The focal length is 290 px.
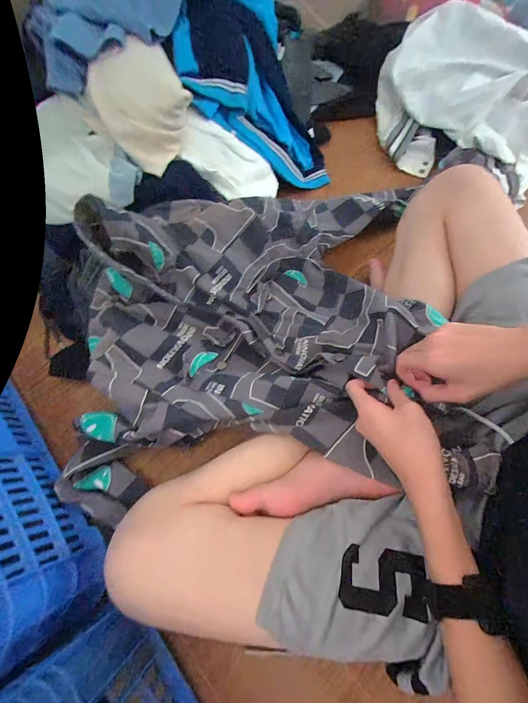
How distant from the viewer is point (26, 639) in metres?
0.246

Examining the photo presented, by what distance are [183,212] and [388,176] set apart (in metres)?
0.492

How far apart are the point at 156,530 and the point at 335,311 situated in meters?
0.379

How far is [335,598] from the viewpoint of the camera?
0.273 m

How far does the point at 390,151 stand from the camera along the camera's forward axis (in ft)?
2.262

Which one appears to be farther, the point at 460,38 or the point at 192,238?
the point at 460,38

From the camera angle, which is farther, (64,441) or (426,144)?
(426,144)

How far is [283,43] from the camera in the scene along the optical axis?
2.183 ft

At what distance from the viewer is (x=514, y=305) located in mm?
381

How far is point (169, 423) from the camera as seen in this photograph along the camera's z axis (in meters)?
0.380

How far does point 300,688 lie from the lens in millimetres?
348

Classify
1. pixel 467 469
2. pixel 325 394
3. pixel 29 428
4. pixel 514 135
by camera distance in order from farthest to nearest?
1. pixel 514 135
2. pixel 29 428
3. pixel 325 394
4. pixel 467 469

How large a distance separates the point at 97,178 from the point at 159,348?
10.85 inches

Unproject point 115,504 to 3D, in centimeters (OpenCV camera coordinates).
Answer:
(-19.8, 20.4, 38.7)

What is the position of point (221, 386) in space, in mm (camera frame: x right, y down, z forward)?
(-60, 49, 406)

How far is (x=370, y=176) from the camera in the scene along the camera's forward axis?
670 mm

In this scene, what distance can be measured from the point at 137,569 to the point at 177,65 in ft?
2.398

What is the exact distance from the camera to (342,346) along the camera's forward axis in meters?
0.418

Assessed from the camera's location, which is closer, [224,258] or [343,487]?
[343,487]

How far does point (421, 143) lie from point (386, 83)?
0.196m

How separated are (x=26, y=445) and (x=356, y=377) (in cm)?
47.0

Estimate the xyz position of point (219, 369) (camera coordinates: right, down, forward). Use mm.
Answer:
(-68, 28, 444)

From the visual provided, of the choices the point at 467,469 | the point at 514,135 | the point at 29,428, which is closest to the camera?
the point at 467,469
